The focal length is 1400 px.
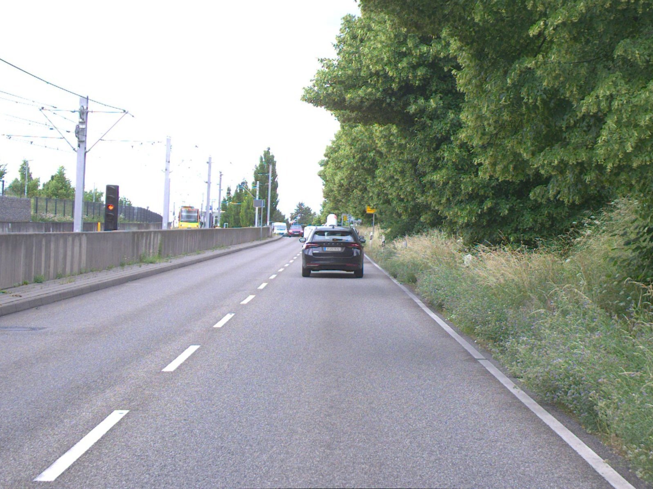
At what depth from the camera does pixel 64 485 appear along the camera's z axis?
809cm

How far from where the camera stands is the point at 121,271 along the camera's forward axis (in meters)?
35.7

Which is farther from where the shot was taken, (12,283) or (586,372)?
(12,283)

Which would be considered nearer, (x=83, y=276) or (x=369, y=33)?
(x=369, y=33)

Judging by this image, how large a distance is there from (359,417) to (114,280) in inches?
848

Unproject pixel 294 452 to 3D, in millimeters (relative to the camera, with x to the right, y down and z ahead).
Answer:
(-216, 1384, 9385)

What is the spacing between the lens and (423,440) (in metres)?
10.0

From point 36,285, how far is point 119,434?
59.1 feet

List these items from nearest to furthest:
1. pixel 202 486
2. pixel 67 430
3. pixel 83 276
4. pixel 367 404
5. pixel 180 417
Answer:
pixel 202 486 → pixel 67 430 → pixel 180 417 → pixel 367 404 → pixel 83 276

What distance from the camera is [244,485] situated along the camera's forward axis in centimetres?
820

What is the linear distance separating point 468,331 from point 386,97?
1061cm

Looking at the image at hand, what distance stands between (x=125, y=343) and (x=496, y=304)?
5.16 metres

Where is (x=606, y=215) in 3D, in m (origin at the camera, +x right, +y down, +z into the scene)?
(5.96, -0.61, 29.73)

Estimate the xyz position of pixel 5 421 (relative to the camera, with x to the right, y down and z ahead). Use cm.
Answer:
(-243, 134, 1064)

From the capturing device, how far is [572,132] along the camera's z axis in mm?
17201

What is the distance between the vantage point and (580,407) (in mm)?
10982

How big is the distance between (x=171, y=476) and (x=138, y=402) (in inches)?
136

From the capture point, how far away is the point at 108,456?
911 cm

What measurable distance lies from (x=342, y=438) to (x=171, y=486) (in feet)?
7.11

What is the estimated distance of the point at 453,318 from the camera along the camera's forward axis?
2340 centimetres

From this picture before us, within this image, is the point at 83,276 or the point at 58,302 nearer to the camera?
the point at 58,302

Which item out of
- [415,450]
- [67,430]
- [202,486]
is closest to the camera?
[202,486]

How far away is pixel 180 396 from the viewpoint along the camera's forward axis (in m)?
12.3
